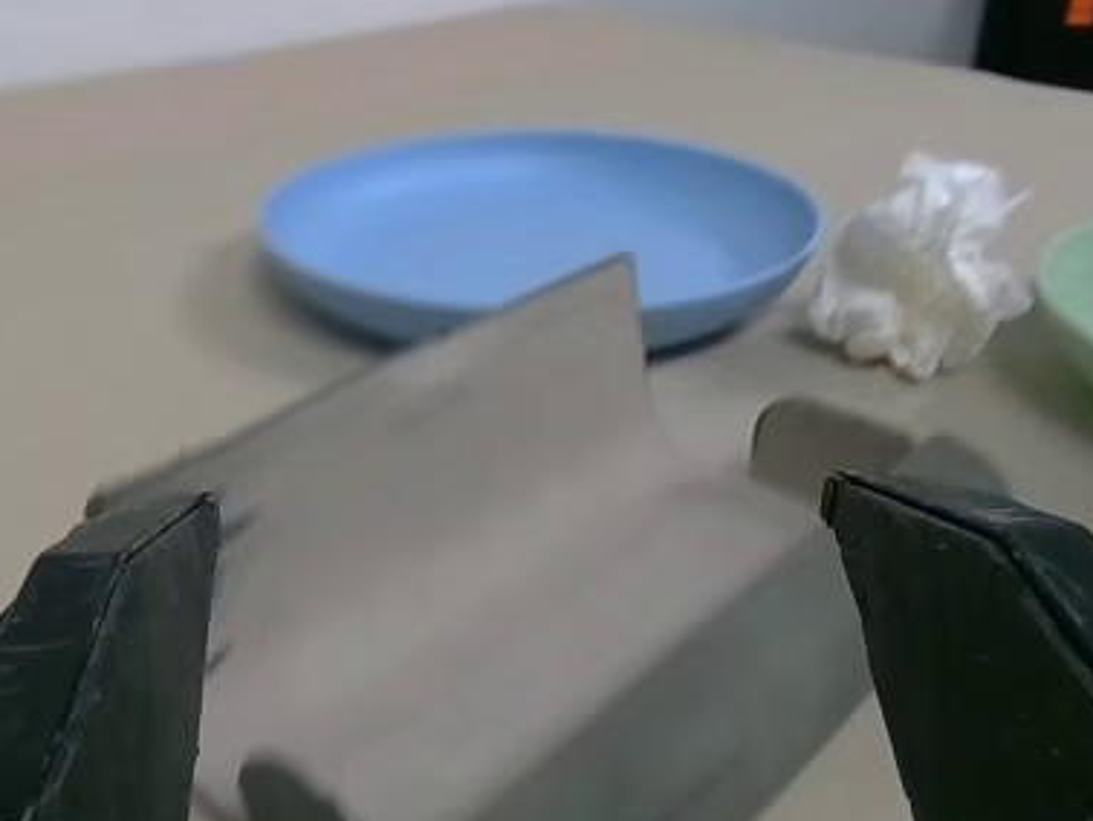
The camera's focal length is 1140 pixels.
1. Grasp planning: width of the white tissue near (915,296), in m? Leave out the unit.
0.061
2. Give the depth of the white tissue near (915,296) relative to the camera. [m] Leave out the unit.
0.316
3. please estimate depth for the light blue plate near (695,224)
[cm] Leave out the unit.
41.8
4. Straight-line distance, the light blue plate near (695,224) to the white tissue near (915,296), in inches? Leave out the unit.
4.5
